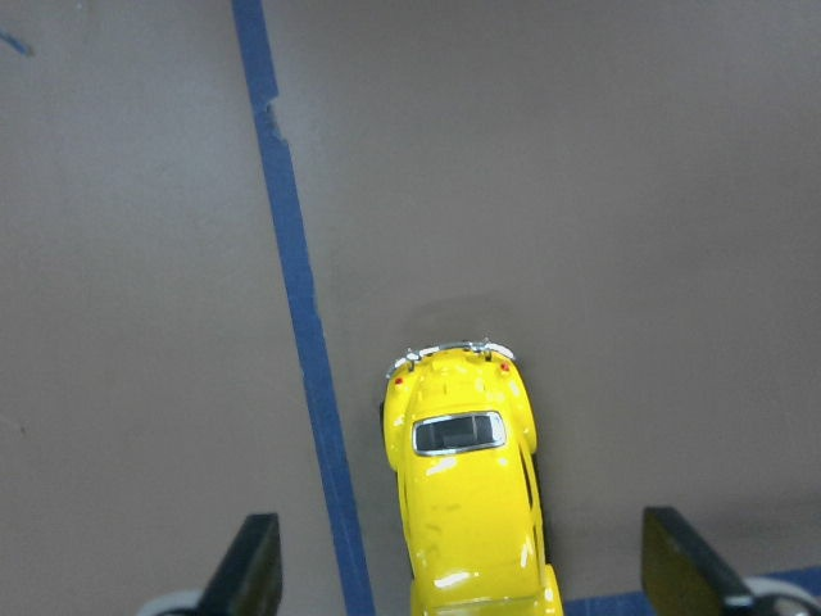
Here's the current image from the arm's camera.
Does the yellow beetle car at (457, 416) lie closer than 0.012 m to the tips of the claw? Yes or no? no
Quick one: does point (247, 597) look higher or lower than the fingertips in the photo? lower
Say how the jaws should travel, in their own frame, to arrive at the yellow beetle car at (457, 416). right: 0.001 m, then up: 0.025 m, then forward: 0.014 m
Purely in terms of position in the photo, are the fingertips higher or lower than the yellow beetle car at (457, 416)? lower
